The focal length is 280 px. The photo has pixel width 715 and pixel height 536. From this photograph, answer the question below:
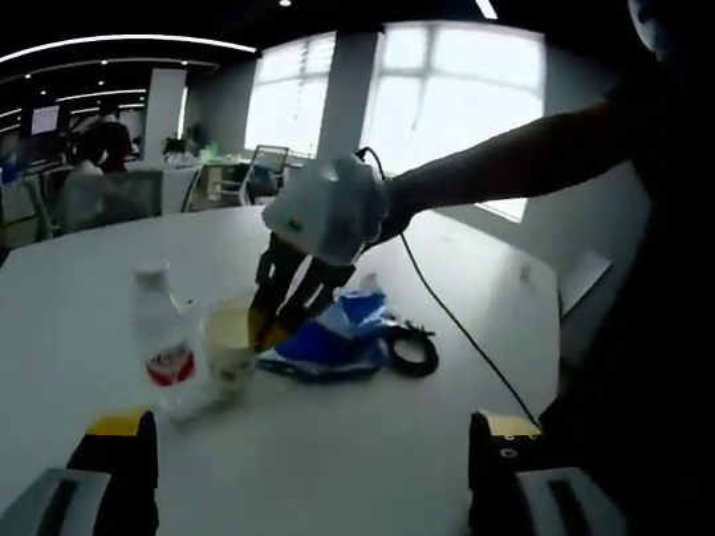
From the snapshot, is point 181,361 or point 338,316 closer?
point 181,361

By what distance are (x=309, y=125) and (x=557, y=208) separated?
302.3 cm

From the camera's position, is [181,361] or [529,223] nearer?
[181,361]

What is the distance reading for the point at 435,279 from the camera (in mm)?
710

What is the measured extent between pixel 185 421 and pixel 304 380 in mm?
161

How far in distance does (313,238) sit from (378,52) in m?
3.29

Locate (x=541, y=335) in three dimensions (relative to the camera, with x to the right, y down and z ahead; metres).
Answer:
(0.448, 0.150, 0.556)

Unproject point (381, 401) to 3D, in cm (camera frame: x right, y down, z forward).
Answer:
(3.4, 16.8, 33.0)

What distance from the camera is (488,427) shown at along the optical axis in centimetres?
8.5

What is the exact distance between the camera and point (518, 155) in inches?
8.91

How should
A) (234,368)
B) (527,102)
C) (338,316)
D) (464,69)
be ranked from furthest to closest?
1. (464,69)
2. (527,102)
3. (338,316)
4. (234,368)

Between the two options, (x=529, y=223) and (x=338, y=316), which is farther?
(x=529, y=223)

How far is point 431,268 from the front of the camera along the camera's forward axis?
776 millimetres

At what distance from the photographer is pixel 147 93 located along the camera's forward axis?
323.5cm

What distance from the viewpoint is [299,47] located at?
312.2 centimetres

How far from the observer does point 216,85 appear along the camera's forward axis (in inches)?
162.49

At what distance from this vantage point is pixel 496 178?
242 millimetres

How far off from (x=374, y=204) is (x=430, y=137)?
262.1 centimetres

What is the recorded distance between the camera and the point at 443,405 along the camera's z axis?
0.34m

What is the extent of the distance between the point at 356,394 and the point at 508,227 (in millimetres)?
2183

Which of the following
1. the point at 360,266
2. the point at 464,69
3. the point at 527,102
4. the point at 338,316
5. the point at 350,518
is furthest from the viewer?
the point at 464,69

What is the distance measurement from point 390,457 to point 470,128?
2563mm

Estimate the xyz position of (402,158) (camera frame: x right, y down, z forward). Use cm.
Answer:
(47.4, -110.6, 268.2)
